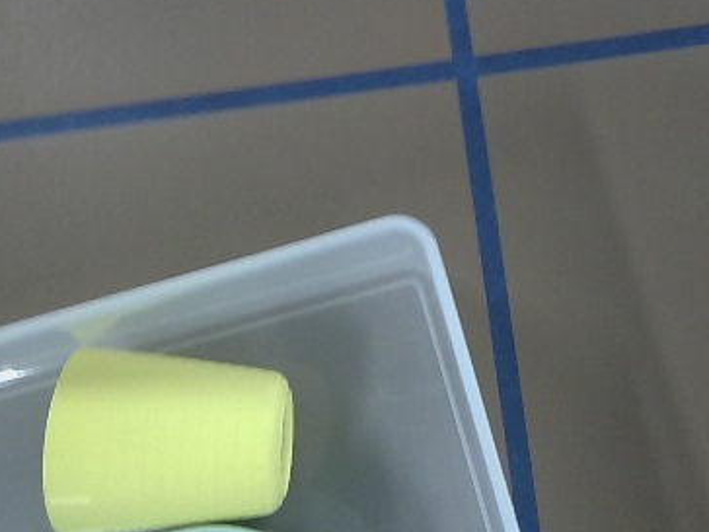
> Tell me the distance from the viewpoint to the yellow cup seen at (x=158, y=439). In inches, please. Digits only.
13.5
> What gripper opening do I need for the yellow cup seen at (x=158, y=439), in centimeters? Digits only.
6.4
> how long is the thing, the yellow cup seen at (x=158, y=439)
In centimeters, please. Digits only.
9.2
